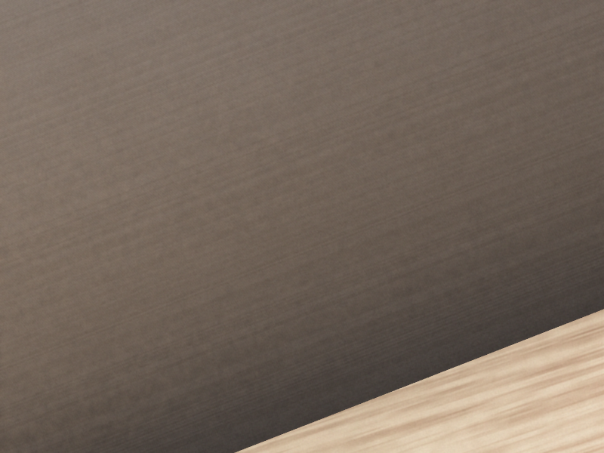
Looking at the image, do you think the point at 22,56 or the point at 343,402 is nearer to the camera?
the point at 22,56

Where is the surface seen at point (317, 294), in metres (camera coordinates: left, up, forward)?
(-0.005, -0.022, 0.585)

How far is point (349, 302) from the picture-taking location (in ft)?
1.94

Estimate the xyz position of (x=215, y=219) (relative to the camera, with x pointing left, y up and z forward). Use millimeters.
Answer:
(26, 2, 559)

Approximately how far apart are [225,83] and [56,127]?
1.99 inches

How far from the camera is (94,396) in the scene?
58.6 centimetres

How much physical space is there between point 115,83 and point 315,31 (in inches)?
2.37

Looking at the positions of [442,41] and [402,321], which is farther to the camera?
[402,321]

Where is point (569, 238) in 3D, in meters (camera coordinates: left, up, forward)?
(-0.088, -0.004, 0.599)

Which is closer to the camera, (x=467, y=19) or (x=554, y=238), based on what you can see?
(x=467, y=19)

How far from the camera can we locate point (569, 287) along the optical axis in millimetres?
611

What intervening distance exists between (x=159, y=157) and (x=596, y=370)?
0.542 feet

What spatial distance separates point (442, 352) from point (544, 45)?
0.383 ft

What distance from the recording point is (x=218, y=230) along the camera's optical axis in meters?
0.56

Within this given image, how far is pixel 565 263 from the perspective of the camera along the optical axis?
0.60m

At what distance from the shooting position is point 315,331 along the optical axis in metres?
0.59

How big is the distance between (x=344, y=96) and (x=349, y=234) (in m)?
0.05

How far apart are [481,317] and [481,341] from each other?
10 millimetres

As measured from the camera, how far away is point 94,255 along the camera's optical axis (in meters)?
0.56

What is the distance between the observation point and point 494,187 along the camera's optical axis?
0.58 metres

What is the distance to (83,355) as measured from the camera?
0.57m
